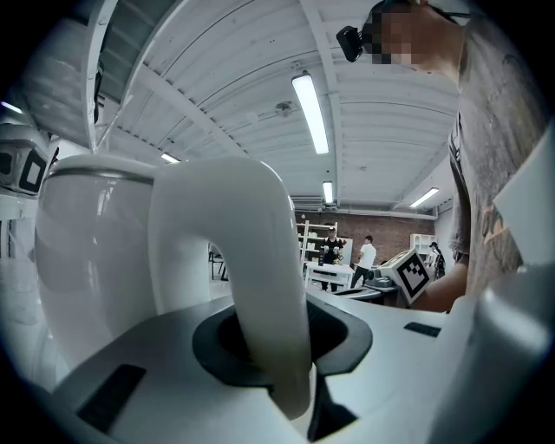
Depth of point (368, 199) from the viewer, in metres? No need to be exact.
3.82 metres
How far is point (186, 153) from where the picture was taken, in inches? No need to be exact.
112 inches
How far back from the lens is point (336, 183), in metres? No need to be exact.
3.21 metres
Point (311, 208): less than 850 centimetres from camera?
yes
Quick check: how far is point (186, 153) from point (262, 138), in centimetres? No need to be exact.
224 centimetres
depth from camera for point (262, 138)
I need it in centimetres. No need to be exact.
231 centimetres
